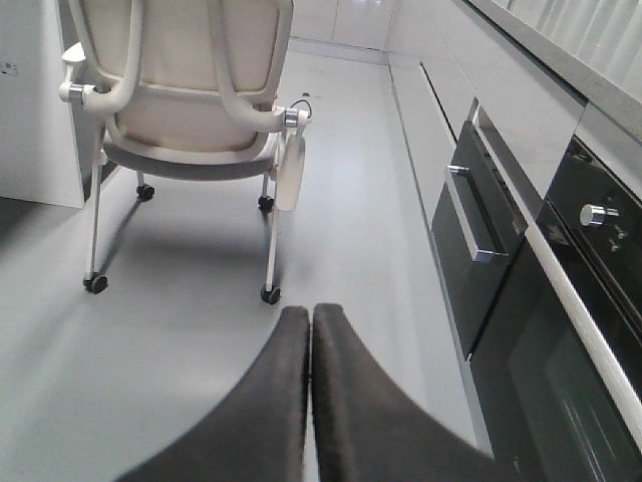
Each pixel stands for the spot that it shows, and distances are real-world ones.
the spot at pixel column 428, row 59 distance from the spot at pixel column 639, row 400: 1.87 metres
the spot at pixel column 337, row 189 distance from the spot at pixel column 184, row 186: 0.62 metres
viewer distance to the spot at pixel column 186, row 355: 1.25 metres
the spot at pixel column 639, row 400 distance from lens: 0.56 metres
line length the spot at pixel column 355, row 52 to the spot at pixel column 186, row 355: 3.17 metres
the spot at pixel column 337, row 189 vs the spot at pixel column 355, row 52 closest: the spot at pixel column 337, row 189
